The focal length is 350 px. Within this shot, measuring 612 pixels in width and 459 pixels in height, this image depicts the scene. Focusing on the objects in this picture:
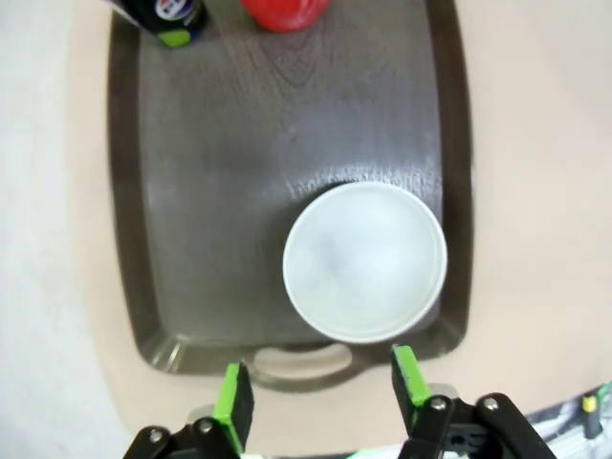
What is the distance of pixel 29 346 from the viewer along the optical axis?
0.980 ft

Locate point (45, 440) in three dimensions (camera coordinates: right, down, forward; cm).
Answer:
(-36.8, 29.1, 32.5)

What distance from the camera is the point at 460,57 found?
23.3 centimetres

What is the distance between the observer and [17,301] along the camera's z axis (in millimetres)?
289

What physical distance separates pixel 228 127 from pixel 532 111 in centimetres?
27.7

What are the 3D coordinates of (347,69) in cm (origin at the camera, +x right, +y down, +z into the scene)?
(3.3, -13.2, 25.4)

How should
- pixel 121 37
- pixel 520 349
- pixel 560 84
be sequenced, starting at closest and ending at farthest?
pixel 121 37, pixel 560 84, pixel 520 349

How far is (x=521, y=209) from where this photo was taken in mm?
281

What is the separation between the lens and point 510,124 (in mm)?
267

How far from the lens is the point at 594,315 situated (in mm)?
304

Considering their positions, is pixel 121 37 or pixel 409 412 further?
pixel 121 37

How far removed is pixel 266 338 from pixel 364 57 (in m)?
0.250

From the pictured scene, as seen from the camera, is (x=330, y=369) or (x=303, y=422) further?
(x=303, y=422)

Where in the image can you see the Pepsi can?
(169, 10)

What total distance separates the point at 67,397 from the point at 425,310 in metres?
0.400

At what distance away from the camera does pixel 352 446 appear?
0.320m

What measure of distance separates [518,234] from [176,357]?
1.100 feet

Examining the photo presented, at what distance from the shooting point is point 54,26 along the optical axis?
0.778ft

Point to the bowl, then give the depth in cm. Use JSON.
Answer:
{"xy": [364, 260], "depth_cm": 27.8}
